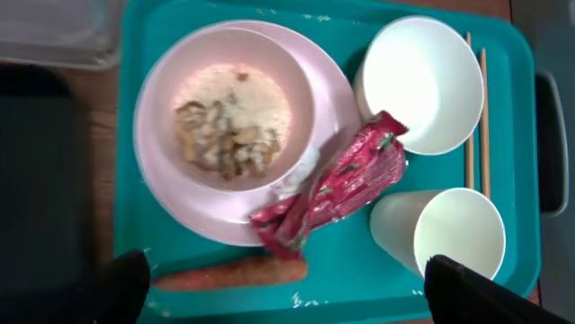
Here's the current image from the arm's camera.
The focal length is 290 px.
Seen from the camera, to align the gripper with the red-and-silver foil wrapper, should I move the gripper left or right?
right
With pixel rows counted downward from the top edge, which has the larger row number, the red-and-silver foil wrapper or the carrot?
the carrot
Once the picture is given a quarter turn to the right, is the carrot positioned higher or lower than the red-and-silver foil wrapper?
higher
